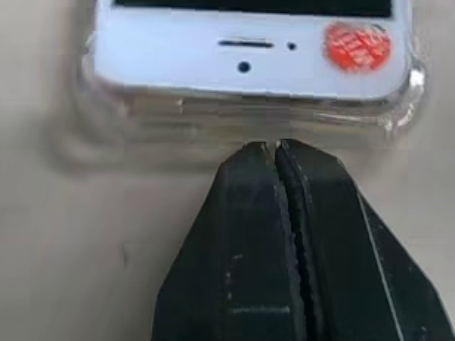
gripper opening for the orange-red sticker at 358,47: 0.012 m
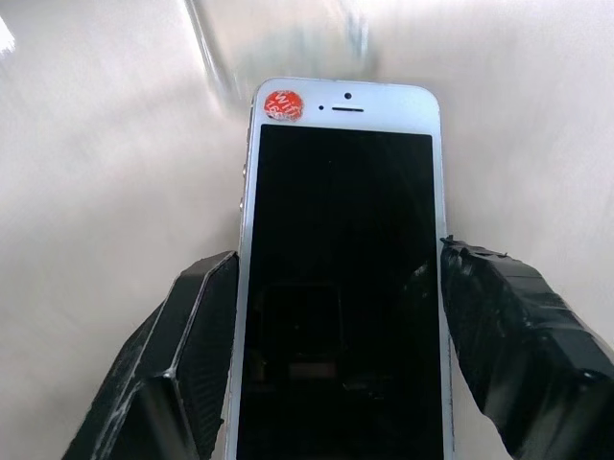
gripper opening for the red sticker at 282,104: 0.011 m
